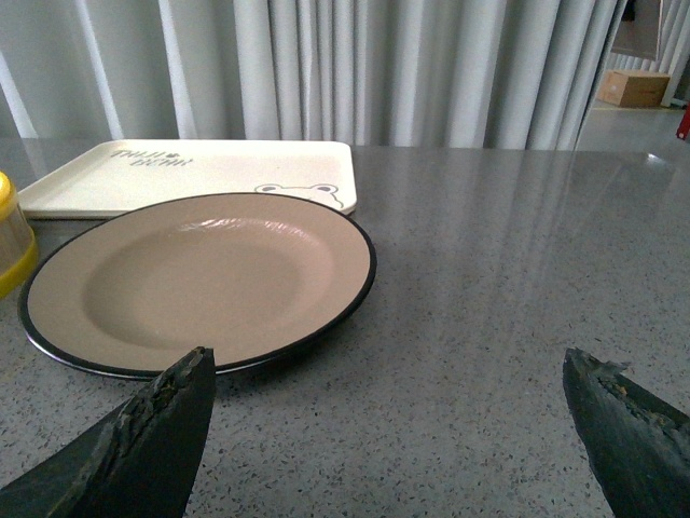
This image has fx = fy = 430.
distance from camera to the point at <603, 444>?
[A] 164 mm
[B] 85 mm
B

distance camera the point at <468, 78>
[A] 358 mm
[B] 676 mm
B

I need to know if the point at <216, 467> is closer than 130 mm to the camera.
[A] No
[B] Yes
A

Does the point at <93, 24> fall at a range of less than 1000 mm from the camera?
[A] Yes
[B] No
A

